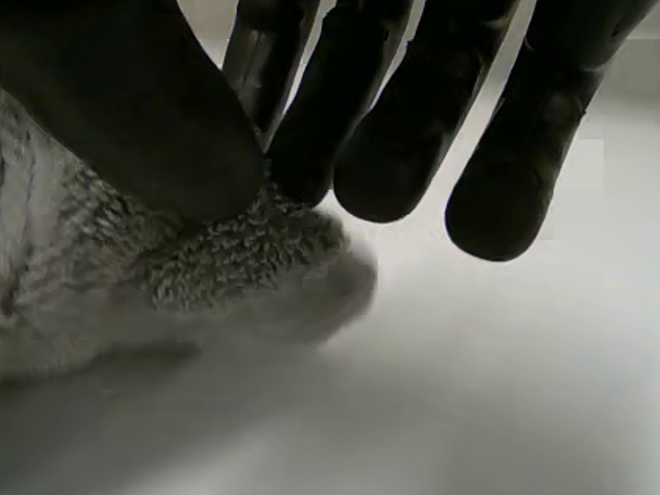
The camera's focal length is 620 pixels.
the spot at pixel [659, 157] camera distance: 47.1 centimeters.
the spot at pixel [576, 287] ↔ the spot at pixel [621, 472] distance: 11.2 centimeters.
the spot at pixel [621, 472] distance from viewpoint: 22.7 centimeters.
farther from viewpoint the spot at pixel [635, 342] vs the spot at pixel [637, 176]: The spot at pixel [637, 176].
the spot at pixel [576, 287] z-depth: 31.9 centimeters.
depth at the spot at pixel [458, 340]: 28.1 centimeters.
the spot at pixel [654, 314] distance from viewpoint: 30.4 centimeters.
